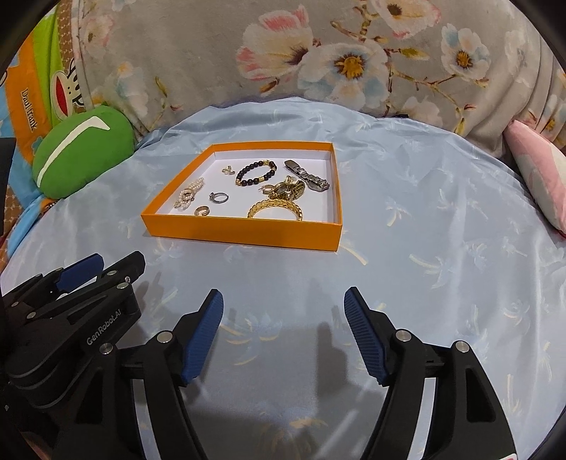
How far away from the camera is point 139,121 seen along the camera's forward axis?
48.1 centimetres

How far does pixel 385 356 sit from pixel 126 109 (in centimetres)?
76.5

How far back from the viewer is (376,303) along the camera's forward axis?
0.151 meters

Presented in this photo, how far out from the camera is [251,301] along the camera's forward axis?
0.159 m

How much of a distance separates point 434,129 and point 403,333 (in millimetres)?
573

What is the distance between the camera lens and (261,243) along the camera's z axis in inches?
7.82

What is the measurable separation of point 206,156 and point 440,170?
393mm

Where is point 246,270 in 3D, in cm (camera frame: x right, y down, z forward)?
(-3.2, 2.7, 18.2)

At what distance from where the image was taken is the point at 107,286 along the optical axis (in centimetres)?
8.5

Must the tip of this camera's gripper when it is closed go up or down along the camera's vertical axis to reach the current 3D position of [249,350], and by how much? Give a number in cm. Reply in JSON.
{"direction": "down", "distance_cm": 3.7}

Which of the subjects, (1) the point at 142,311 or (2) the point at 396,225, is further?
(2) the point at 396,225

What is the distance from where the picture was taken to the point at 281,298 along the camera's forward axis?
160mm

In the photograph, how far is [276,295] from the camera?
0.163 m

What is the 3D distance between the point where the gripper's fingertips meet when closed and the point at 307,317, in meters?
0.031

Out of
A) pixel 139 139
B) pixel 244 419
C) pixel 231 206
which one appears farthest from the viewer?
pixel 139 139

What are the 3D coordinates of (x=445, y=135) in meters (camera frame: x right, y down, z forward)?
(0.410, -0.261, 0.400)

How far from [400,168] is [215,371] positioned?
0.365m

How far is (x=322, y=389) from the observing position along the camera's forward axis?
0.108 meters

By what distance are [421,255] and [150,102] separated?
2.265 feet

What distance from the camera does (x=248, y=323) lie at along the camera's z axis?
145 mm

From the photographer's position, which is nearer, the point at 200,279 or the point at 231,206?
the point at 200,279

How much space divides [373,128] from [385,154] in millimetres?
85

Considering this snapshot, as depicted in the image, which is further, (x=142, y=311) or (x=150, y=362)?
(x=142, y=311)

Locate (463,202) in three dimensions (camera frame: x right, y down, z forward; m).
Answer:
(0.267, -0.053, 0.243)

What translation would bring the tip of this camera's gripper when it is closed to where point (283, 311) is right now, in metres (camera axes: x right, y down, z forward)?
(-0.002, 0.017, 0.023)

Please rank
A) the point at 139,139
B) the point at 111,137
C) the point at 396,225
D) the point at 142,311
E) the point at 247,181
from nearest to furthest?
the point at 142,311 < the point at 396,225 < the point at 247,181 < the point at 111,137 < the point at 139,139

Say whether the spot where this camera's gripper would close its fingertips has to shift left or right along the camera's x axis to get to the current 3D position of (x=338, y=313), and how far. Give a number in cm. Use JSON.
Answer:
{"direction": "right", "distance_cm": 3.8}
